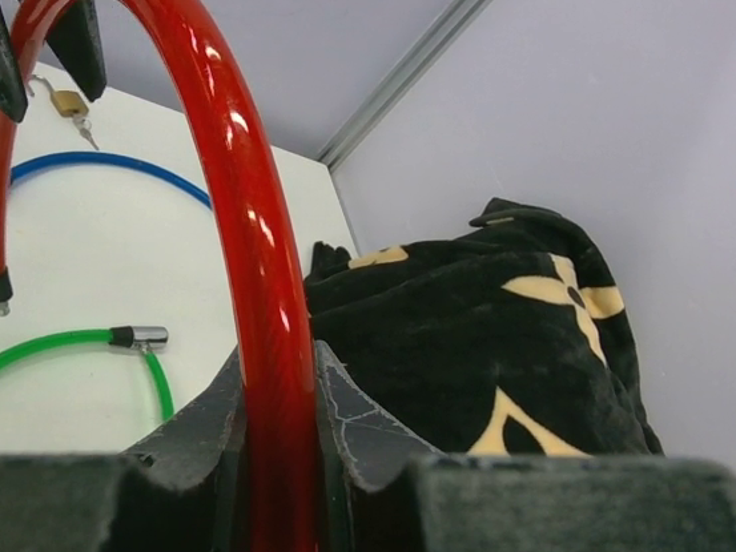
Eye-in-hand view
further back: the point at (234,390) or the point at (529,317)	the point at (529,317)
the point at (722,291) to the point at (216,156) depth separation	49.2 centimetres
depth at the point at (216,540)	5.9 centimetres
